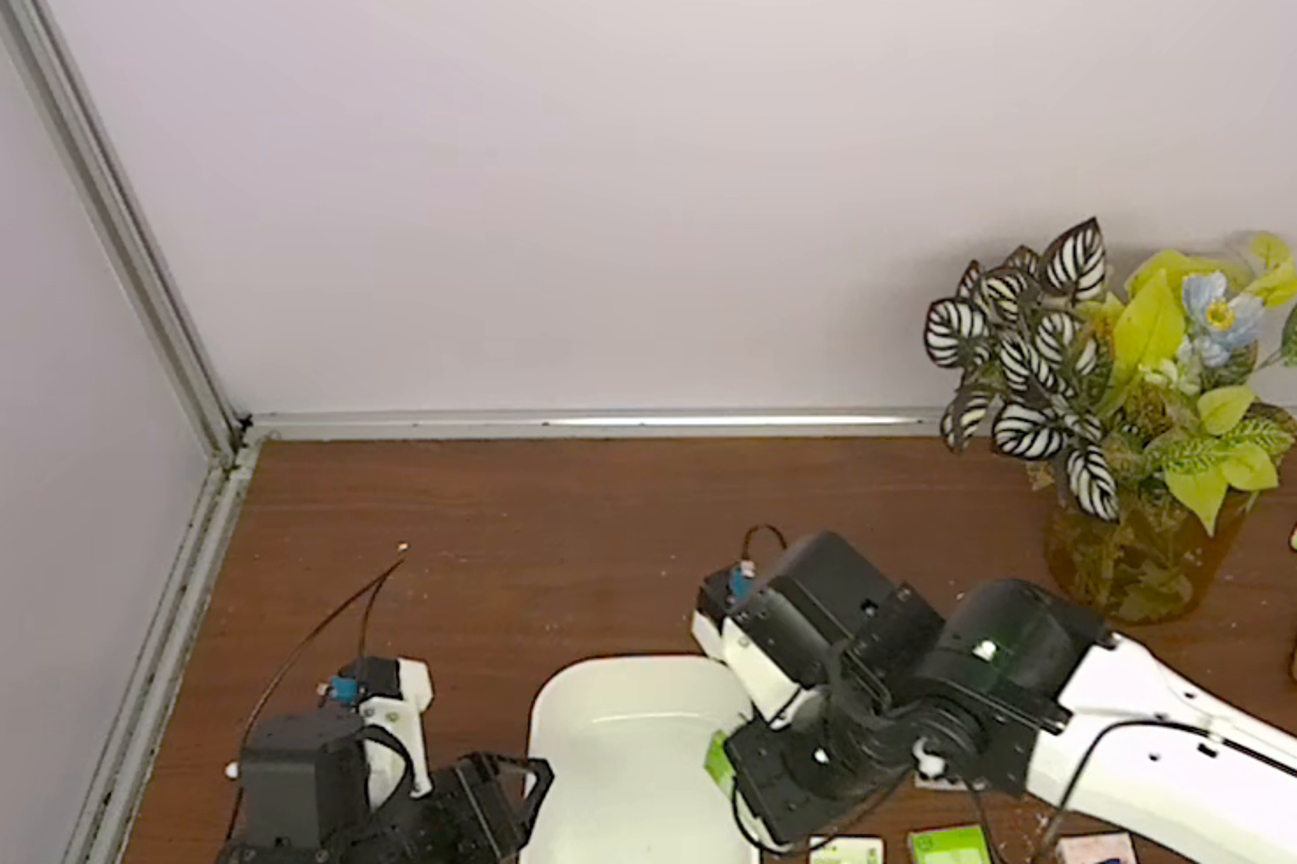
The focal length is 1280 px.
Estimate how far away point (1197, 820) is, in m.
0.489
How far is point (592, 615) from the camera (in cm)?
110.4
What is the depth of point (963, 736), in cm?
51.9
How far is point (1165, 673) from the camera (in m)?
0.520
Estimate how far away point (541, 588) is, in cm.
112.1
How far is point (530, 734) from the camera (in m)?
0.946
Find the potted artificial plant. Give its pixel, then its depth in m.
(1143, 416), 0.932 m
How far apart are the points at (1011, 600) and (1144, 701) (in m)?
0.071
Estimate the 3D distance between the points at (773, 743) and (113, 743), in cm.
69.0
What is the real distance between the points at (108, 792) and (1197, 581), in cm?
93.0
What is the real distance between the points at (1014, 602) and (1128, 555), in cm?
57.7
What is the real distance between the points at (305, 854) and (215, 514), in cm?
68.4
